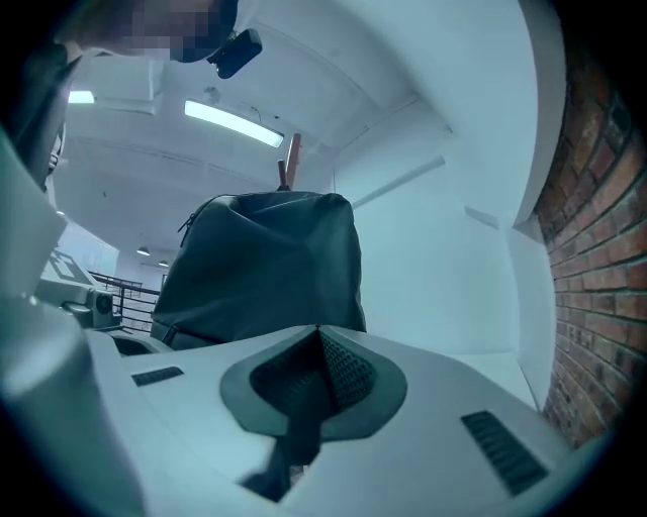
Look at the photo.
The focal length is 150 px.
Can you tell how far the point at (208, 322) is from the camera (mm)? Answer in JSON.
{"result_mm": 150}

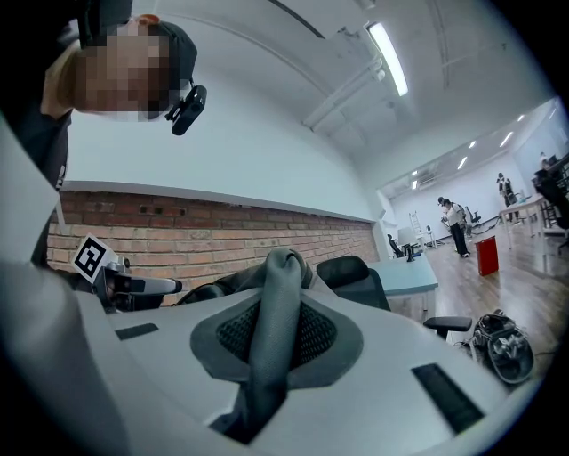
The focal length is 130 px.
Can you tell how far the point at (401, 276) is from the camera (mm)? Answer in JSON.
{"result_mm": 782}

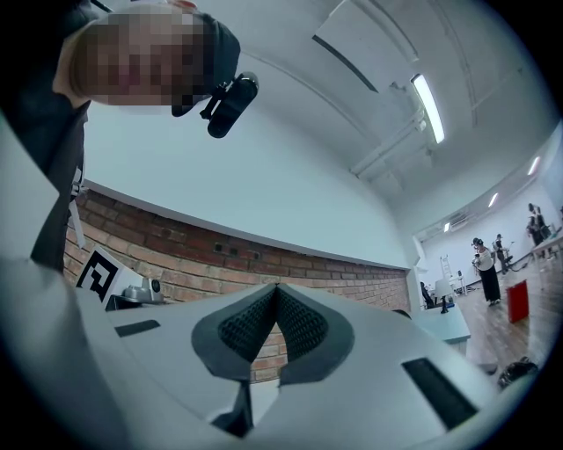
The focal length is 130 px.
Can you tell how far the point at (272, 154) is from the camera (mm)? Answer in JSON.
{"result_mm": 931}

